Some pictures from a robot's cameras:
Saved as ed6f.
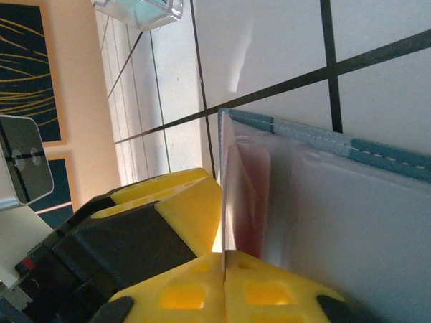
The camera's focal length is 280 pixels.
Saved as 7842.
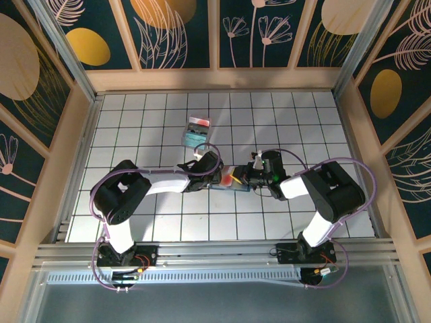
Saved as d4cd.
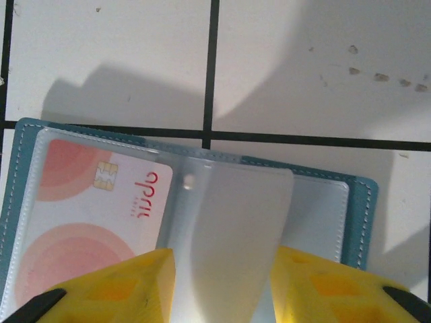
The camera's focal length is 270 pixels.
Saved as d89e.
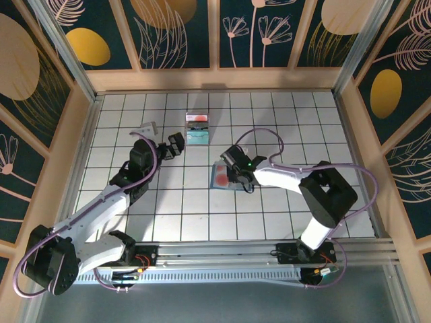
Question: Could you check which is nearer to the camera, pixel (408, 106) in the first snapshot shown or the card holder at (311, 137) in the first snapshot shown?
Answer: Pixel (408, 106) in the first snapshot shown

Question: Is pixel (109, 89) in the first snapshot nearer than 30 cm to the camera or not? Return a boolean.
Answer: False

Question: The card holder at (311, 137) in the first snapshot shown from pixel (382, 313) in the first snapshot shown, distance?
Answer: Approximately 5.6 cm

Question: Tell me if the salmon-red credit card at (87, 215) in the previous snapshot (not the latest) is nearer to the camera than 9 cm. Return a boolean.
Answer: False

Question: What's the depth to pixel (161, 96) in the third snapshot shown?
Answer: Approximately 12.2 cm

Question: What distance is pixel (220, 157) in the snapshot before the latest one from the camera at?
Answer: Approximately 11.6 cm

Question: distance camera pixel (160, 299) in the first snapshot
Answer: Approximately 6.6 cm

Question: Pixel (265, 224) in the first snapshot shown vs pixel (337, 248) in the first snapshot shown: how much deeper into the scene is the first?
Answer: Approximately 3.2 cm

